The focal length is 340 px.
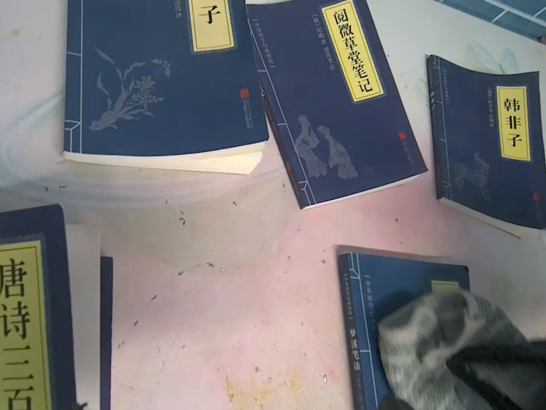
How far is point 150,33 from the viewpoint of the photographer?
0.239 meters

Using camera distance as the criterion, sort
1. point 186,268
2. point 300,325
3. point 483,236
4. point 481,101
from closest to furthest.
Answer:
point 186,268 < point 300,325 < point 483,236 < point 481,101

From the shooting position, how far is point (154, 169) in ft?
0.740

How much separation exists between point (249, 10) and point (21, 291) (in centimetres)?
27.6

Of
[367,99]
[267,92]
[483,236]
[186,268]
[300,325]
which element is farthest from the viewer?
[483,236]

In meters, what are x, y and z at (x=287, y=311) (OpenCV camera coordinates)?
(0.008, 0.070, 0.240)

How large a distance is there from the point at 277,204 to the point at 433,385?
160mm

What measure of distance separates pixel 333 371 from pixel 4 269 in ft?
0.680

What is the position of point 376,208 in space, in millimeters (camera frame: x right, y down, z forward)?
(88, 4, 314)

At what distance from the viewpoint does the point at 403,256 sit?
31.1 centimetres

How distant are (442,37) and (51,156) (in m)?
0.478

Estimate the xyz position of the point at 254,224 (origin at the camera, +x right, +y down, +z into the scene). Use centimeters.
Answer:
(-1.5, 1.4, 25.0)

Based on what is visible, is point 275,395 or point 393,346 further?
point 393,346

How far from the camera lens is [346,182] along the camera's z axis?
11.50 inches

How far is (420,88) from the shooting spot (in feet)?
1.345

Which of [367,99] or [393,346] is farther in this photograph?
[367,99]

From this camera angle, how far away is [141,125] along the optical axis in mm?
216

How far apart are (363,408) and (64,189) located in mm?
235

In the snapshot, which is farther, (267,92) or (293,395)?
(267,92)

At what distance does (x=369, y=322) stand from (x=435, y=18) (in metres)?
0.404

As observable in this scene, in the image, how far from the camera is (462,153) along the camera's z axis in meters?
0.388

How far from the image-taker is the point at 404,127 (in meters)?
0.324

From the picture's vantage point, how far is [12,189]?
18.1cm
